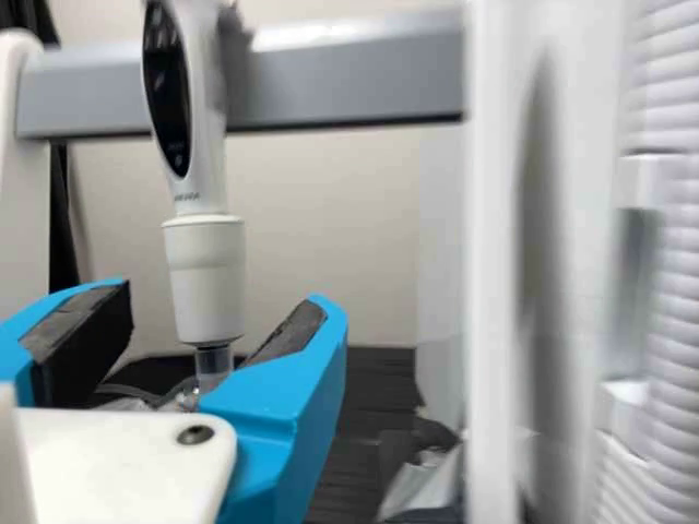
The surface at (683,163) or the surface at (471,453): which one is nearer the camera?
surface at (683,163)
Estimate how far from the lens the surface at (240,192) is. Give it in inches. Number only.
37.9
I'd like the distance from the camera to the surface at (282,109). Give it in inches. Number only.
9.3
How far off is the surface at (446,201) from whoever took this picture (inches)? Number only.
16.1
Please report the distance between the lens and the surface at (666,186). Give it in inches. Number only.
6.2
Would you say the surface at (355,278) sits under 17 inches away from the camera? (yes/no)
No
